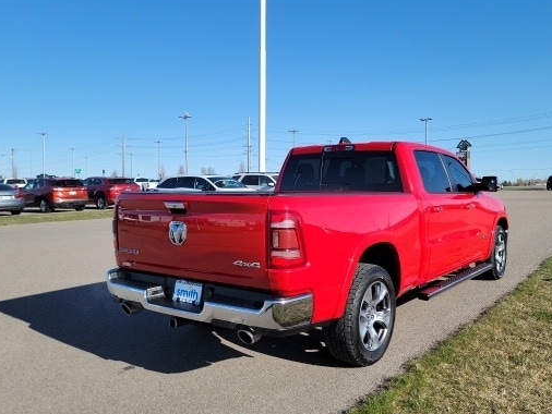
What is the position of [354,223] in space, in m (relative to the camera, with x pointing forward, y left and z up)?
(3.94, -0.61, -0.13)

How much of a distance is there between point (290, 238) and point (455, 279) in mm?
2939

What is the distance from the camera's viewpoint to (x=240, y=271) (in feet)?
11.8

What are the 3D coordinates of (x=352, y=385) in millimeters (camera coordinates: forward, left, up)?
(3777, -579, -1339)

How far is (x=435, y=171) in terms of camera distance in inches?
225

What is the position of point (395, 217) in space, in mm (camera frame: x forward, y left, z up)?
(4455, -1066, -92)

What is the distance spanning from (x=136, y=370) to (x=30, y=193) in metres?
25.7

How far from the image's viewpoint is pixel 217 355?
456 cm

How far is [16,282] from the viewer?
26.0 feet

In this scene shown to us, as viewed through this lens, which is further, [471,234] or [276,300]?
[471,234]

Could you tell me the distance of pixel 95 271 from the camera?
8.81 meters

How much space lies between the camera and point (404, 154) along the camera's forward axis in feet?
17.0

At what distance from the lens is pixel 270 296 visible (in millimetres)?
3452

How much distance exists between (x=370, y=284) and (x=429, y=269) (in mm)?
1303

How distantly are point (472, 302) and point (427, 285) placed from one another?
58cm

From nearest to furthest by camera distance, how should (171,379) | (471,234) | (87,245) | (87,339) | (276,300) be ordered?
(276,300) < (171,379) < (87,339) < (471,234) < (87,245)

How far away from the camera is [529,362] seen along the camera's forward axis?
393 centimetres

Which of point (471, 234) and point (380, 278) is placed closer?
point (380, 278)

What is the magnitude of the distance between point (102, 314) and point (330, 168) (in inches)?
125

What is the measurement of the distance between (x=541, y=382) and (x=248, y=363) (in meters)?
2.29

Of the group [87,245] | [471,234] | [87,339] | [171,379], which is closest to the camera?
[171,379]

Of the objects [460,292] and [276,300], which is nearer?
[276,300]

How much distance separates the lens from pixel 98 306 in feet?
21.1
